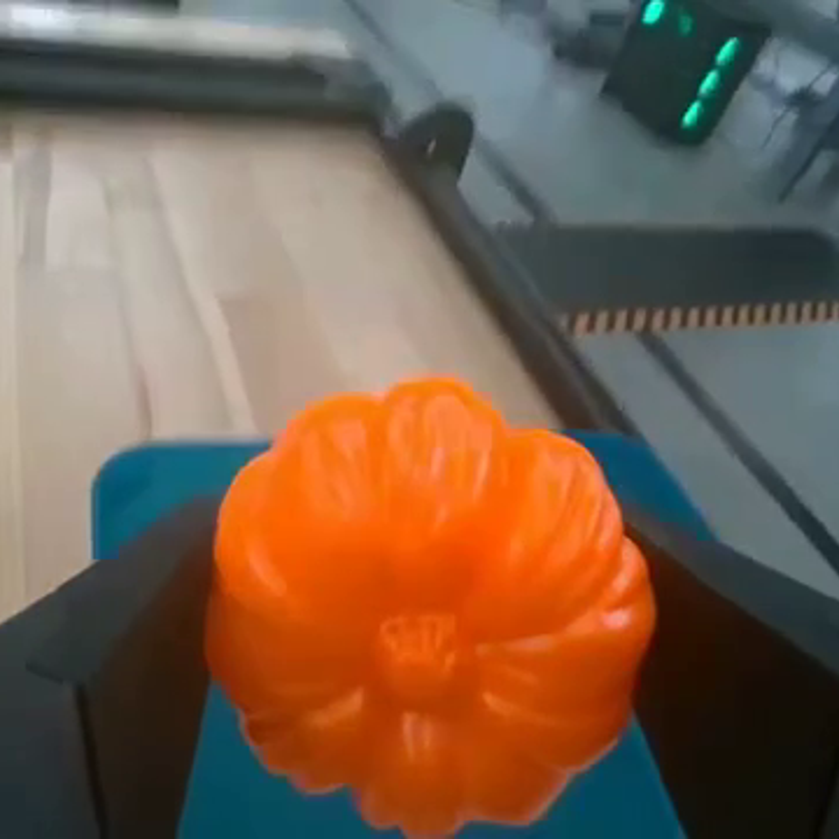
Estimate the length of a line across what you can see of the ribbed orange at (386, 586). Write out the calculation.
Physical size ≈ 5.2 cm
Opposite edges: (225, 501), (630, 717)
Size in the image = sqrt((630 - 225)^2 + (717 - 501)^2) = 459 px
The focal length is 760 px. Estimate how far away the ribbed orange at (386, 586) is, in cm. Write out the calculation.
Depth = focal length * physical size / size in the image = 760 * 5.2 / 459 = 8.6 cm
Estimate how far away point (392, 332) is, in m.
0.389
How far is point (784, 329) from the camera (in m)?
2.115
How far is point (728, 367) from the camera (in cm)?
191.9
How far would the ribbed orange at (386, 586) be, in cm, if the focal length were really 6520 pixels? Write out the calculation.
Depth = focal length * physical size / size in the image = 6520 * 5.2 / 459 = 73.9 cm
